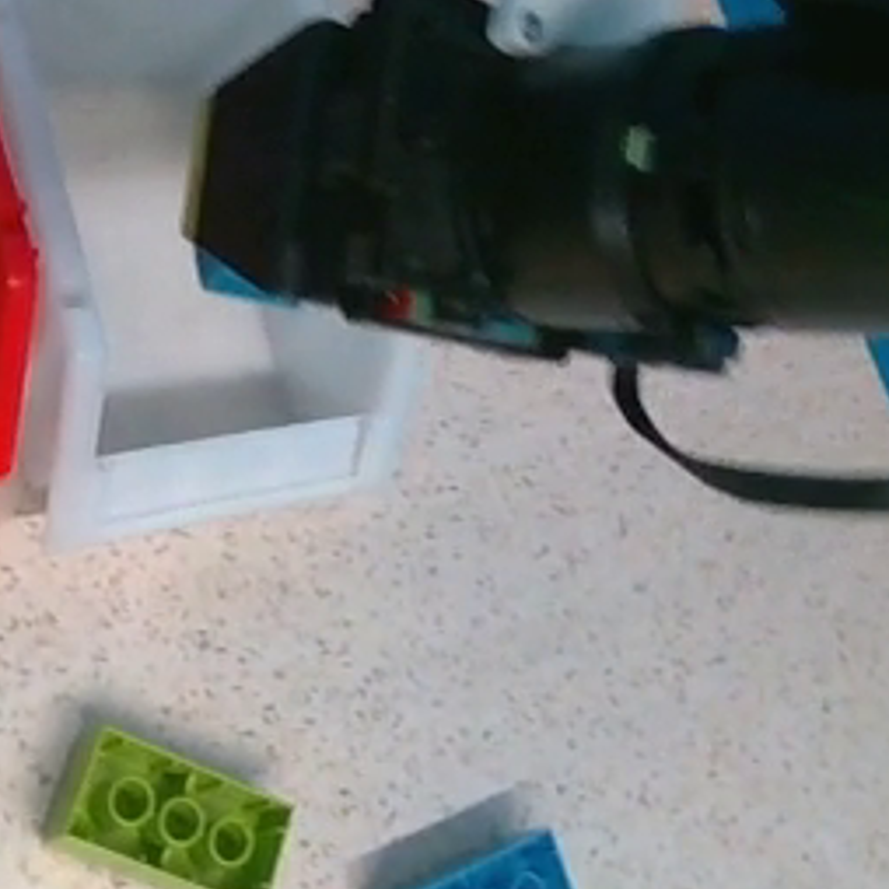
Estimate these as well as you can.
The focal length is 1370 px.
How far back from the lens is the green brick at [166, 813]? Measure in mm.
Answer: around 388 mm
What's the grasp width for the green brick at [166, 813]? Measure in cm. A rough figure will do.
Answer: around 3 cm
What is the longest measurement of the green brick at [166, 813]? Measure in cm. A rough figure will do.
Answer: around 7 cm
